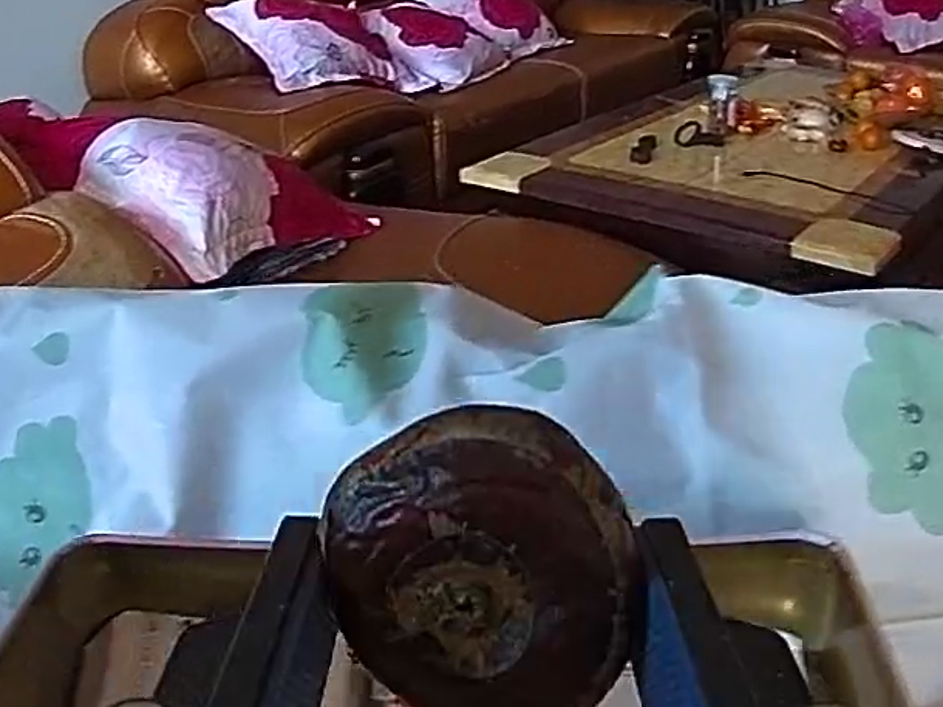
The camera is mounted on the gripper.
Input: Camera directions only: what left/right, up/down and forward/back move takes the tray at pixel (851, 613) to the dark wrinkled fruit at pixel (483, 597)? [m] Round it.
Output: 0.09 meters left, then 0.04 meters up, then 0.10 meters back
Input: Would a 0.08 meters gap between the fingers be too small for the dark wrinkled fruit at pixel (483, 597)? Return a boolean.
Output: false
